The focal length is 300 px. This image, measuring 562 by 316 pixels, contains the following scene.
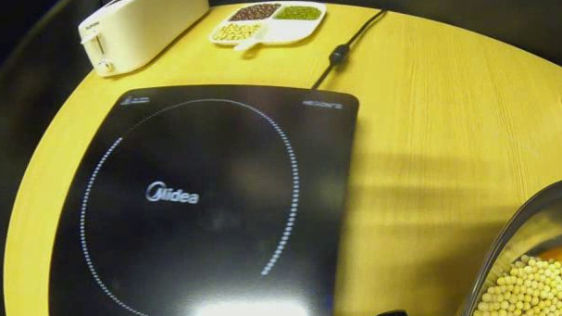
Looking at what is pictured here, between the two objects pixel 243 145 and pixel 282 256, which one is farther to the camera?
pixel 243 145

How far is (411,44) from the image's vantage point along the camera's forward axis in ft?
1.251

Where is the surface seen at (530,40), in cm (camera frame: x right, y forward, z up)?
(39.4, 36.2, 28.9)

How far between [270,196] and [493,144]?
0.836 ft

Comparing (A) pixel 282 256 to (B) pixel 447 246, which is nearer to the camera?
(A) pixel 282 256

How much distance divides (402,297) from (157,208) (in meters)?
0.215

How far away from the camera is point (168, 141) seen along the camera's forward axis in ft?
0.841

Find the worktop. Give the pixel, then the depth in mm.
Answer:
(430, 135), 287 mm

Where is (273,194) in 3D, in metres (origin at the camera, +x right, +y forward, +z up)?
(-0.005, 0.214, -0.029)

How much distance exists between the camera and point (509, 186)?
0.793 feet

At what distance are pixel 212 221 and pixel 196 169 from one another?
0.053 m

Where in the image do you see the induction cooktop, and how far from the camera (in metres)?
(200, 237), 0.202 metres

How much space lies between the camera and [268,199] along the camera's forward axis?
21.2 cm

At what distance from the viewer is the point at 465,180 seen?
0.252m

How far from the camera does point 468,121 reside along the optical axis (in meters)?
0.295

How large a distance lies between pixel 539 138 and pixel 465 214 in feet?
0.612

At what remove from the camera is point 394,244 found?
225mm

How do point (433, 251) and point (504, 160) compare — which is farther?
point (504, 160)

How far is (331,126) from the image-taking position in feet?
0.809
